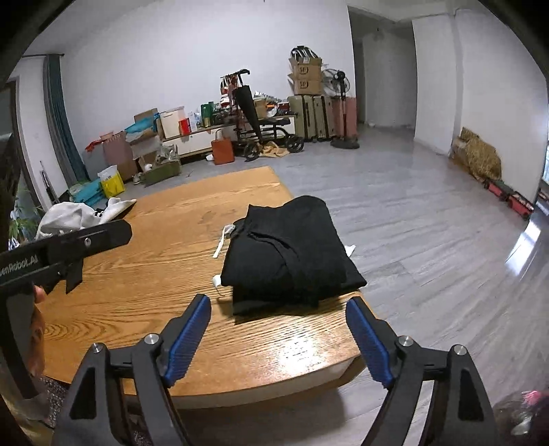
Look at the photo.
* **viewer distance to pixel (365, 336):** 8.8cm.
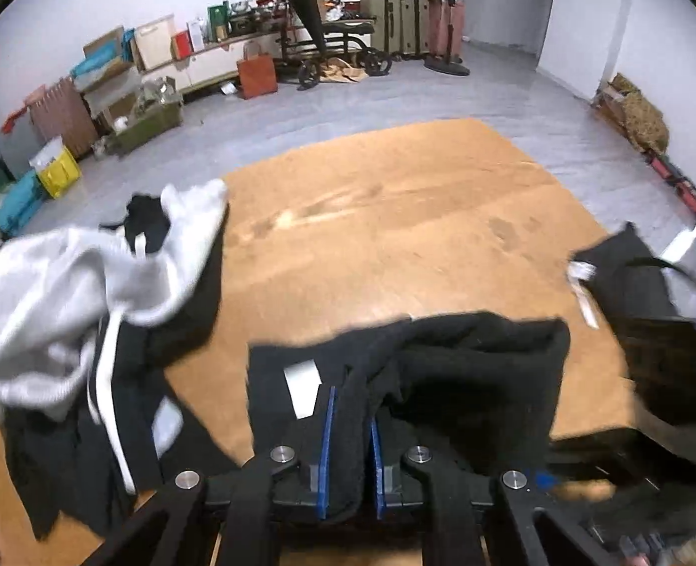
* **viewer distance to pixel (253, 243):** 34.3cm.
